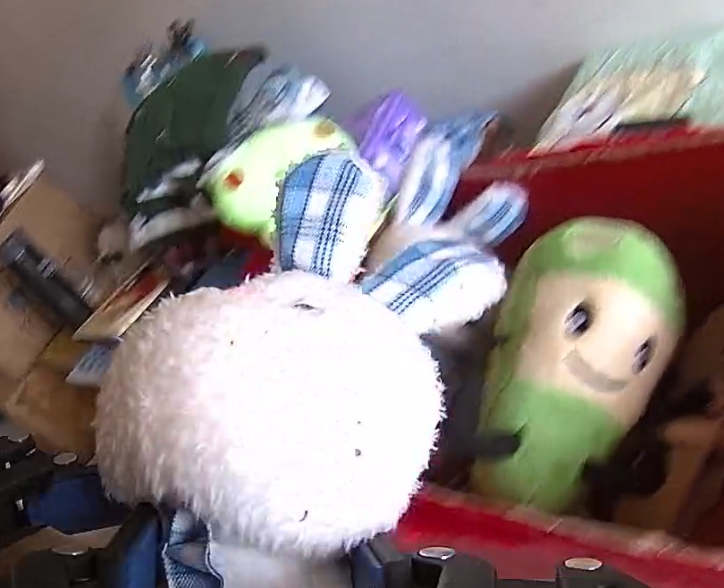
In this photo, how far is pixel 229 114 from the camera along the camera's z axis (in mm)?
745

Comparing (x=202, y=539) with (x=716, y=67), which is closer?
(x=202, y=539)

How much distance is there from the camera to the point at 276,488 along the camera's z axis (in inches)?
4.72

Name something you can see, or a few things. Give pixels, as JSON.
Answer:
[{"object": "box", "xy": [658, 539]}]

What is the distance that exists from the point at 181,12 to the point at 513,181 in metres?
0.82

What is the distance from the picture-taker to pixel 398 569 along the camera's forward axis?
0.324 feet

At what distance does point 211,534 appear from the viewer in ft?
0.39

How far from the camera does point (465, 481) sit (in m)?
0.27

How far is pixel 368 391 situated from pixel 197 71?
2.522 feet

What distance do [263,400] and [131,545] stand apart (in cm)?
3.7

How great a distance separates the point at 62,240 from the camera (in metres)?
1.18

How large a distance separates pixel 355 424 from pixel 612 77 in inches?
23.76

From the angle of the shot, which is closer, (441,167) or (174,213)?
(441,167)

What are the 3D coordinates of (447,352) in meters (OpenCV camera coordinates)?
(0.039, 0.026, 0.305)

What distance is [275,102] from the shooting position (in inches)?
31.46

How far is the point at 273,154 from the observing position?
1.949ft

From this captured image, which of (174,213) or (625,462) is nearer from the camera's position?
(625,462)

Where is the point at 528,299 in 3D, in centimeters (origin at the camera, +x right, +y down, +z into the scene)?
(6.9, 0.1, 26.9)
